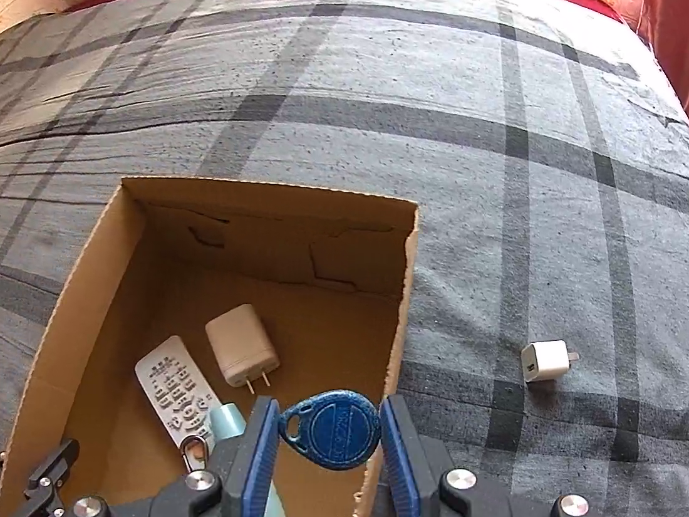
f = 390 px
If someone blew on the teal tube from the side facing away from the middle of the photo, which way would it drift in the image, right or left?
right
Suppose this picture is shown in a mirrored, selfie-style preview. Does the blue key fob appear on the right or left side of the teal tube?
left
